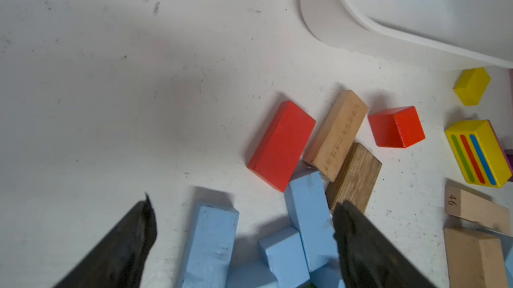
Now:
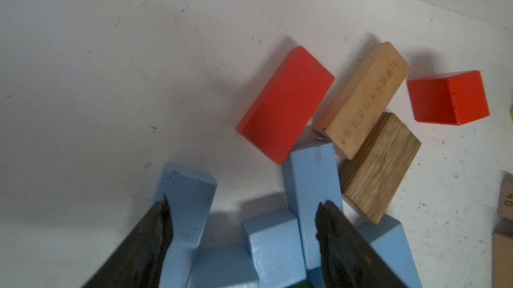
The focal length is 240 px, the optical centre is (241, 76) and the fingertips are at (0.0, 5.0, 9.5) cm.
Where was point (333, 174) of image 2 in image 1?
[321, 195]
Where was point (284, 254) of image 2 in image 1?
[292, 262]
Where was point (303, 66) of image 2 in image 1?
[292, 114]
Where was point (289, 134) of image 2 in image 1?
[287, 167]
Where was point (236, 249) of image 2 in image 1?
[256, 263]
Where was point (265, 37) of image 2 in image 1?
[262, 93]
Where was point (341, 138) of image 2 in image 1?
[324, 166]
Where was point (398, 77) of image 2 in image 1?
[360, 115]
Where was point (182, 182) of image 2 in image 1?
[213, 214]
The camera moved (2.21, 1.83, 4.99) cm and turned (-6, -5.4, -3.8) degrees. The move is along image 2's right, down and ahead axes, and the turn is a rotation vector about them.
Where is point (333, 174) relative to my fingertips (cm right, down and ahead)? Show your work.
Same point in image 1: (321, 195)
Lens distortion: small
Corrected for the turn = (321, 195) rotated by (6, 5.4, 3.8) degrees = (335, 174)
Parallax in x = 335 - 333 = 2 px, too small to triangulate
Depth by eye: about 14.1 cm
Right of the camera: about 5.4 cm
Down from the camera: about 5.4 cm
From the fingertips = (right, down, depth) - fingertips = (5.4, 5.4, 14.1) - (0.0, 5.0, 9.5) = (5.4, 0.4, 4.6) cm
Between the fingers? no
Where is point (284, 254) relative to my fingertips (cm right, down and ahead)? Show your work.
Same point in image 1: (292, 262)
Lens distortion: small, but non-square pixels can throw off triangulation
Depth by eye: about 13.1 cm
Right of the camera: about 2.4 cm
Down from the camera: about 9.2 cm
From the fingertips = (right, down, depth) - fingertips = (2.4, 9.2, 13.1) - (0.0, 5.0, 9.5) = (2.4, 4.2, 3.6) cm
Between the fingers? no
